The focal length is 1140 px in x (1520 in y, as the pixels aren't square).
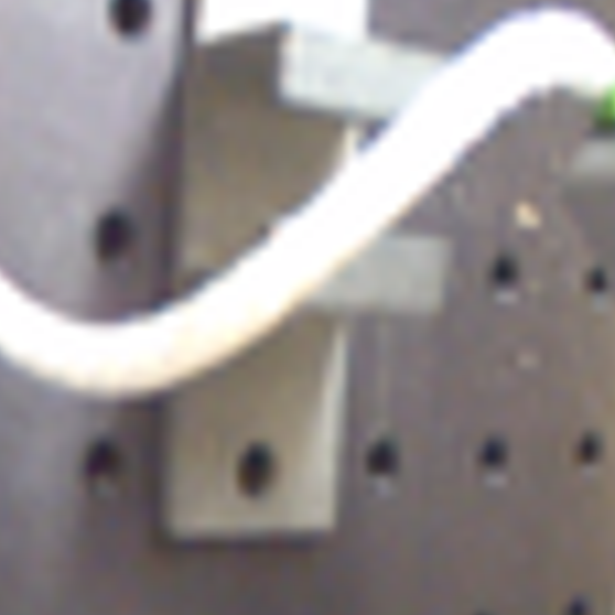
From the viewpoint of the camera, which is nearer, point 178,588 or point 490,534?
point 178,588

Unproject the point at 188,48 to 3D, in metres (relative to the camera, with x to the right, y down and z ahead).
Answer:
(-0.017, -0.028, 0.162)

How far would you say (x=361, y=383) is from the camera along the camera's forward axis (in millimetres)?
182

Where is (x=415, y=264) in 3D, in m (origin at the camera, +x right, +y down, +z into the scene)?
(0.014, -0.004, 0.151)

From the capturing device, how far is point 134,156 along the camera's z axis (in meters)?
0.159

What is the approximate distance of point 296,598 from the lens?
0.178 metres

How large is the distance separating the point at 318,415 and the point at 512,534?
50 mm

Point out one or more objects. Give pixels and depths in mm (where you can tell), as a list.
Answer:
- cable (5, 318)
- fixture (275, 134): 162 mm

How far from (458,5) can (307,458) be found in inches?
2.51

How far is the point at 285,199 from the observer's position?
0.163 metres

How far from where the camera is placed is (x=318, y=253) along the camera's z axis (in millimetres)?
118

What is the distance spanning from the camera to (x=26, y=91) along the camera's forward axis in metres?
0.150

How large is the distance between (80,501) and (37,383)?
0.014 m

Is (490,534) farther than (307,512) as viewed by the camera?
Yes

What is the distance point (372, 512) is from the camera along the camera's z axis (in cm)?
18.5

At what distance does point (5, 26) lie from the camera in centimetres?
14.7
